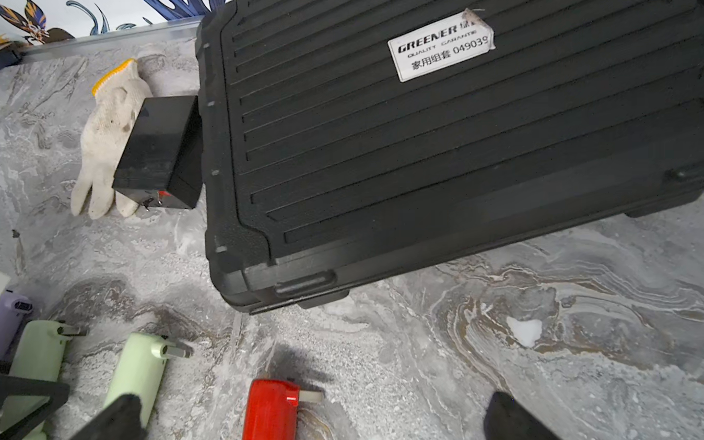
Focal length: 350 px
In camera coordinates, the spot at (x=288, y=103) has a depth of 26.8 cm.
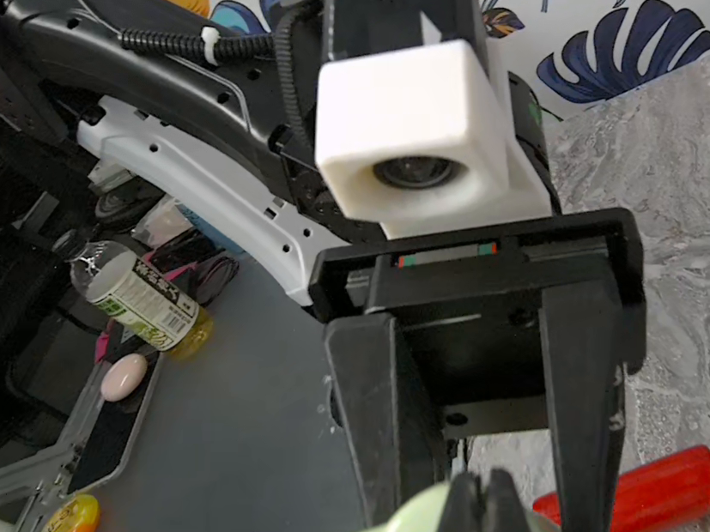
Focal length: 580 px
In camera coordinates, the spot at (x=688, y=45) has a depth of 61.0 cm.
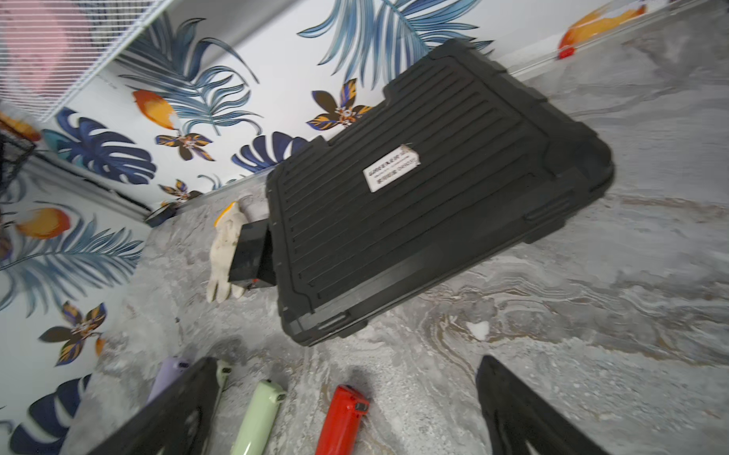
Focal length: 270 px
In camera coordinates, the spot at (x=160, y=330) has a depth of 52.5 cm.
